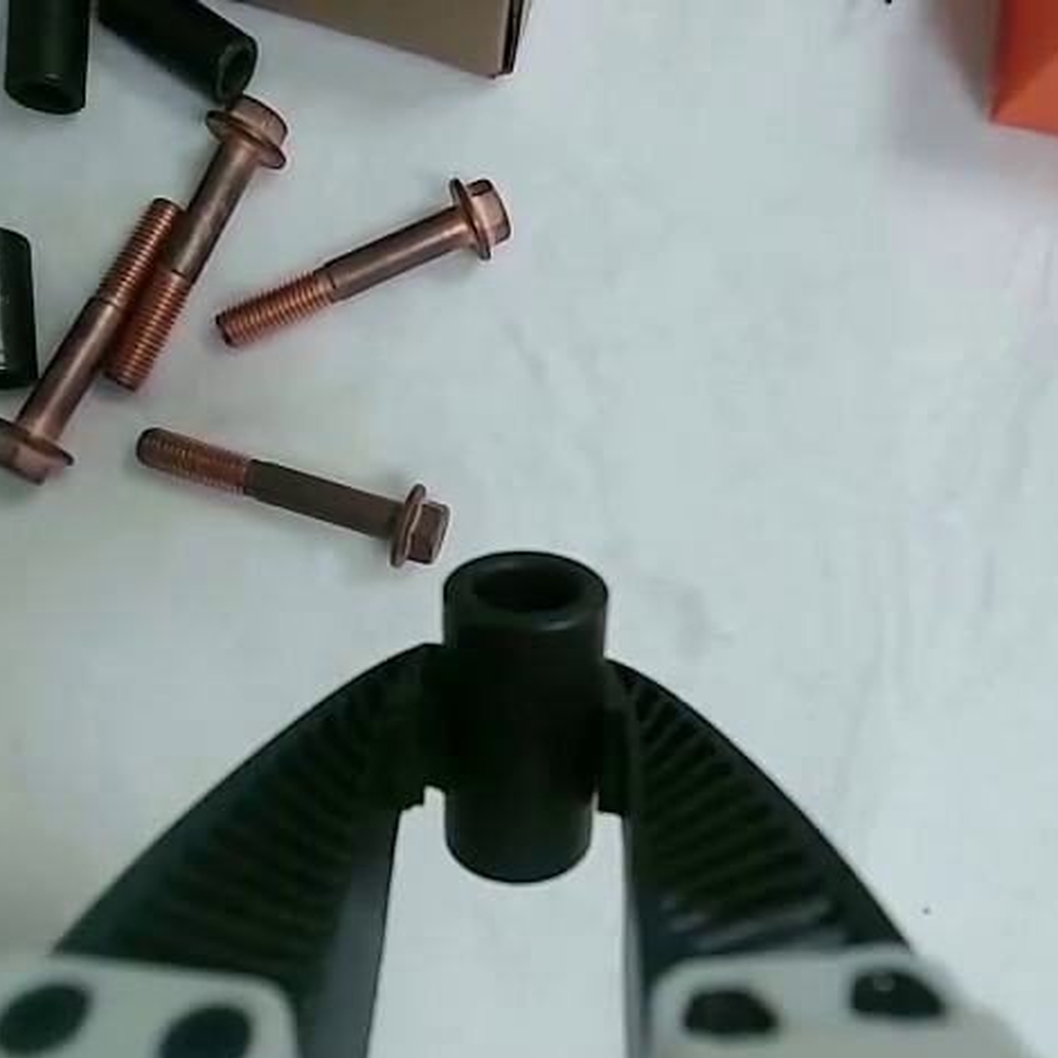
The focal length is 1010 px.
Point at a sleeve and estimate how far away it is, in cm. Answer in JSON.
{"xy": [523, 755], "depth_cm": 12.9}
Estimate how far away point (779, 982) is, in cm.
7.8
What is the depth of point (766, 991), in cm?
7.7
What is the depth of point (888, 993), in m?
0.077
